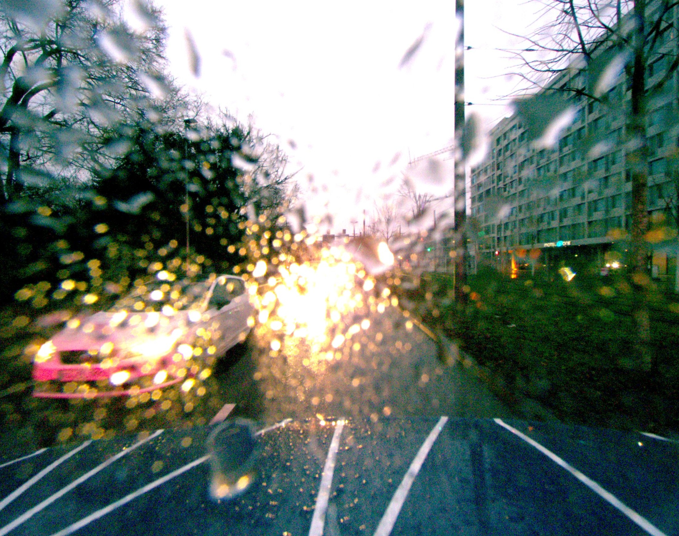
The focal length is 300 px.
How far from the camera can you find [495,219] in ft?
245

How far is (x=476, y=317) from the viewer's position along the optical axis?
27.0 feet

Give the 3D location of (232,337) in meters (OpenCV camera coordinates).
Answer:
(-1.86, 1.19, 5.25)

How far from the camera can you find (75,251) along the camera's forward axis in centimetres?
1057

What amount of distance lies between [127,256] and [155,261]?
1618mm

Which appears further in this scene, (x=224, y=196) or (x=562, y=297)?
(x=224, y=196)

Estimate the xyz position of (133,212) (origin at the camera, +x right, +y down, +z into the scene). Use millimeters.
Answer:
(-8944, -2427, 13229)

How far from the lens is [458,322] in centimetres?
760

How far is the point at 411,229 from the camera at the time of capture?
44.1 feet

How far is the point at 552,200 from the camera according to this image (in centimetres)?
5170

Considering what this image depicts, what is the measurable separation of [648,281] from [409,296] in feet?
96.4

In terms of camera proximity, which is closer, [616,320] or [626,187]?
[616,320]

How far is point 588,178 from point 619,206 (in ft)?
21.6

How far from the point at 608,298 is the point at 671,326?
19.8 ft

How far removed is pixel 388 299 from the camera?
12521mm

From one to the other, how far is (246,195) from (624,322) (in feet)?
63.4

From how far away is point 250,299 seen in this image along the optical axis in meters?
6.71

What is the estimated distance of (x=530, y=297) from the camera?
12.3m

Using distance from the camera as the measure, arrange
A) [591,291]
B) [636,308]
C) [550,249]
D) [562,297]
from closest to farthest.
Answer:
[636,308] < [562,297] < [591,291] < [550,249]

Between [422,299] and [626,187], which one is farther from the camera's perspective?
[626,187]

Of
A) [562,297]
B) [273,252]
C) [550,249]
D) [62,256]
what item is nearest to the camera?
[62,256]

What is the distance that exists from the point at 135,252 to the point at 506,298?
15.1m

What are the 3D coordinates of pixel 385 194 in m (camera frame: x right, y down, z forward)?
(3.53, -5.66, 23.23)
